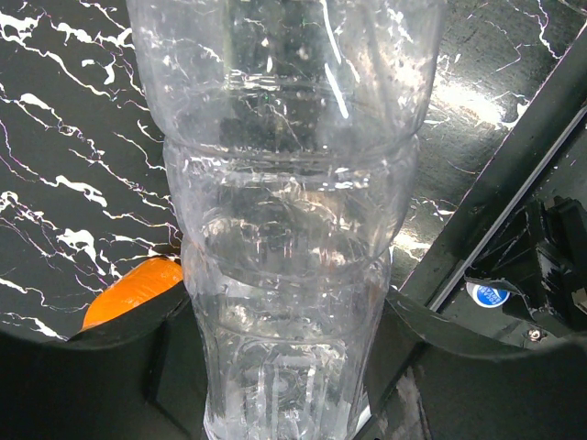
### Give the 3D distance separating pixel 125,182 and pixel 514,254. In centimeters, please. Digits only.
32.3

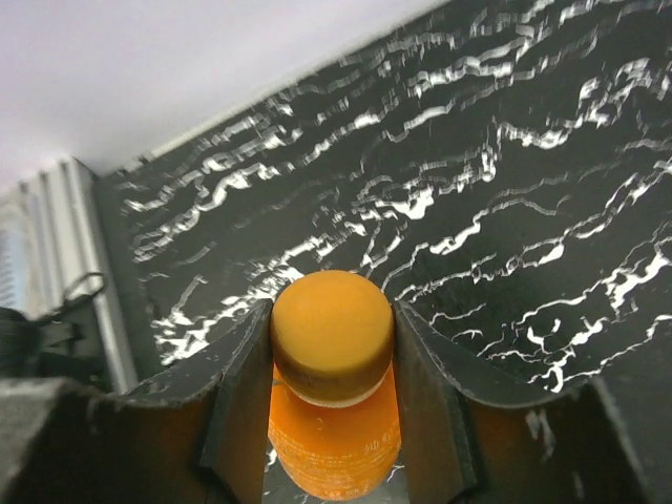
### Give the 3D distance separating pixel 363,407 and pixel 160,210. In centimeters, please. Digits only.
41.1

